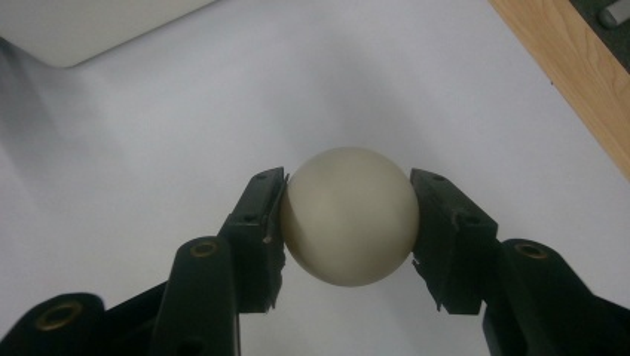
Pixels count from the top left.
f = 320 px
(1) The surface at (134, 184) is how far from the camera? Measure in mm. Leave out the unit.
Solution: 252
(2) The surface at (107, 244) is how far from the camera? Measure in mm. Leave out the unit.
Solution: 243
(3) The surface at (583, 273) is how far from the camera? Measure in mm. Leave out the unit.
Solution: 271
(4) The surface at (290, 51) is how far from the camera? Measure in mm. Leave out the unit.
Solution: 282
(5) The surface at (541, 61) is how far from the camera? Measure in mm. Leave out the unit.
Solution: 318
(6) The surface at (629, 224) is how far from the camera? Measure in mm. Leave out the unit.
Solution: 281
